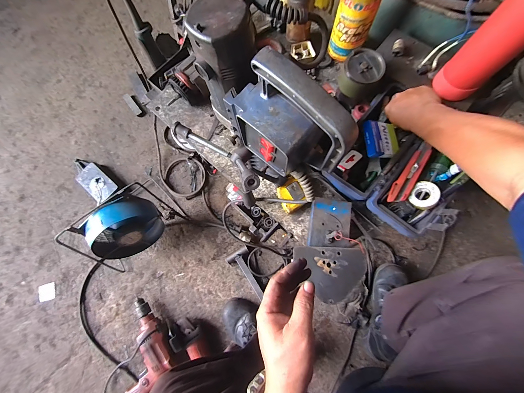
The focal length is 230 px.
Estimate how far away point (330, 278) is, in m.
0.445
